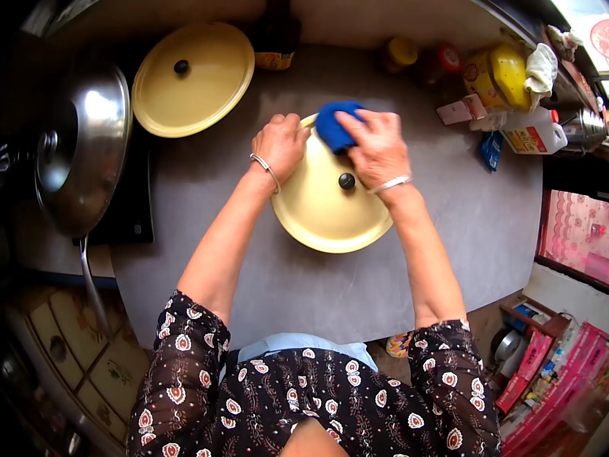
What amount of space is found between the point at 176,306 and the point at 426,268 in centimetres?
31.7

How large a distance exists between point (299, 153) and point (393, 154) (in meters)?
0.128

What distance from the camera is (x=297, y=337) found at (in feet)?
1.480

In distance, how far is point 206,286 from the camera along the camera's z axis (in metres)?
0.258

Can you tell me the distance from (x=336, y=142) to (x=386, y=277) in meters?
0.376

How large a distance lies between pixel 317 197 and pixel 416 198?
0.489 ft

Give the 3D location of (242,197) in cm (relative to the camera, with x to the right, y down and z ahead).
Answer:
(-7.9, -3.8, 28.9)

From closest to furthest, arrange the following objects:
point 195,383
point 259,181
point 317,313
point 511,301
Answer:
point 195,383
point 259,181
point 317,313
point 511,301

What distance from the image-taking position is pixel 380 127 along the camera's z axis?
0.932 feet

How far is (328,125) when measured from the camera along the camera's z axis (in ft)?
1.052

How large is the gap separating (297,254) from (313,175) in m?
0.207

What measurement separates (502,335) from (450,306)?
9.180 ft

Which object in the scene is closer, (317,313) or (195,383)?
(195,383)

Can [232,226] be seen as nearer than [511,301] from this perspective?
Yes

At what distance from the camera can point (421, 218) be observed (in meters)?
0.282

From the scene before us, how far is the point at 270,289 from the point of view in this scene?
51.6 cm

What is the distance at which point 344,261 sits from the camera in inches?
20.83

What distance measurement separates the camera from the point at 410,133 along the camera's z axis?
506 millimetres

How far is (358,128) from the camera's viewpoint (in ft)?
0.947

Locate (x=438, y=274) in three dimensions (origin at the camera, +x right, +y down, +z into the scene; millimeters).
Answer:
(179, 63, 275)

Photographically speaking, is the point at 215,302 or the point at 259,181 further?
the point at 259,181

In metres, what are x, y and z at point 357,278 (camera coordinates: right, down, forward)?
(0.126, 0.120, 0.542)

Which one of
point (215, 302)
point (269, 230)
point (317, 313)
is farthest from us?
point (317, 313)
